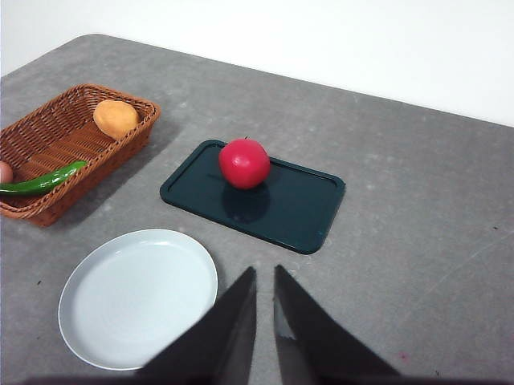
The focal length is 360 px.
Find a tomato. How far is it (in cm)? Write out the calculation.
Location: (243, 160)
Endpoints: (230, 142), (258, 184)
Size in the image = sqrt((258 - 230)^2 + (184 - 142)^2) = 50 px
True size ≈ 7.6 cm
Distance = focal length * true size / size in the image = 360 * 7.6 / 50 = 54.7 cm
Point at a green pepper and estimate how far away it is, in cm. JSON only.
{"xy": [42, 184], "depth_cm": 52.9}
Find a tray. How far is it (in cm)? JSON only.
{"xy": [290, 210], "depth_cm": 54.7}
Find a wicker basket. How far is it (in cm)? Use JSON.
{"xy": [59, 134], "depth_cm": 64.8}
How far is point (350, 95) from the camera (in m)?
0.780
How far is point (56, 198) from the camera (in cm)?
48.2
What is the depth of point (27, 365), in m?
0.394
